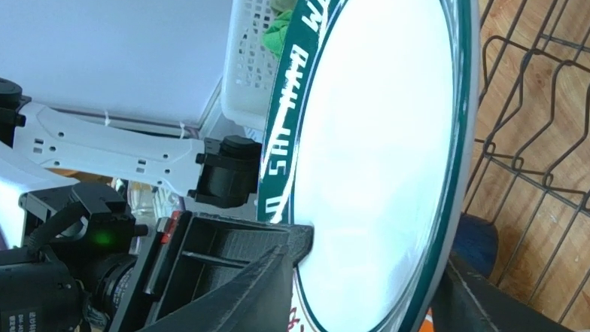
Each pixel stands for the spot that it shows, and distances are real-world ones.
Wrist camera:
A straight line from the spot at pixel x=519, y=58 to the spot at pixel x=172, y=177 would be 16.0 in long.
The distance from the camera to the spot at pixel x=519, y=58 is 16.7 in.
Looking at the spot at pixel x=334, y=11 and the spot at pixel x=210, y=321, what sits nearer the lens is the spot at pixel x=210, y=321.
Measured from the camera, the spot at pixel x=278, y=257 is 5.1 in away.
